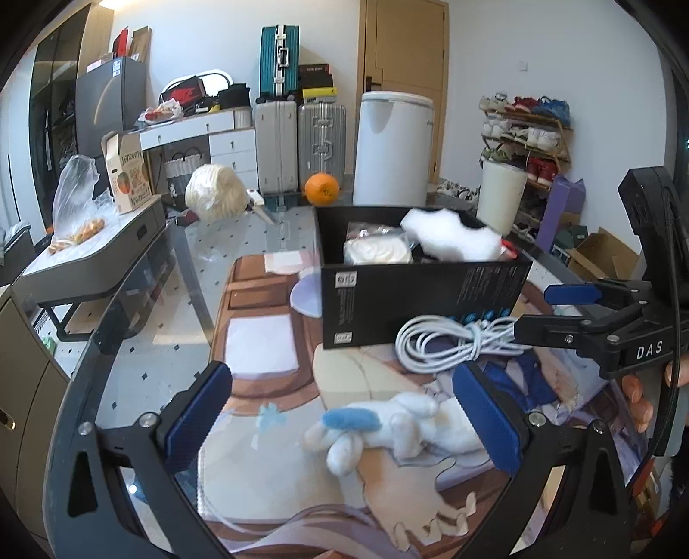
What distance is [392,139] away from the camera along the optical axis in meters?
0.386

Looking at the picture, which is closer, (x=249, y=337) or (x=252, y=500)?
(x=252, y=500)

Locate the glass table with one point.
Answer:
(142, 344)

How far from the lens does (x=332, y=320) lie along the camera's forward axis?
0.181 m

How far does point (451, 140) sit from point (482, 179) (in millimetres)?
2347

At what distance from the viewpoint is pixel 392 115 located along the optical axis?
35.9 cm

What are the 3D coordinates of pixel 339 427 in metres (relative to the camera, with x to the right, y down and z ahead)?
(-0.002, 0.071, 0.120)

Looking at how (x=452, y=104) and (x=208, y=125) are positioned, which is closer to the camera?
(x=208, y=125)

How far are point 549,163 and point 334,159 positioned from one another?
147.6 centimetres

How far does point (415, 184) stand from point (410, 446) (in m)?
0.426

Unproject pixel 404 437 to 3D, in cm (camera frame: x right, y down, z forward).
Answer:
(3.2, 7.9, 11.8)

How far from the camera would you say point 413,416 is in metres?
0.121

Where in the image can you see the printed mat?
[267,468]

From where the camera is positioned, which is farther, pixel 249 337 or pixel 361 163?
pixel 361 163

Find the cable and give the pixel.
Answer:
(448, 344)

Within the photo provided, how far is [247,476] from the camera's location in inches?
4.47

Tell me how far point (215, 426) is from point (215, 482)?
0.039 m

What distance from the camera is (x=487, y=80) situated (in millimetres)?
1451

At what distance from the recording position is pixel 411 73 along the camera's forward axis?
184.4cm

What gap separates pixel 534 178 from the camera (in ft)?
3.937
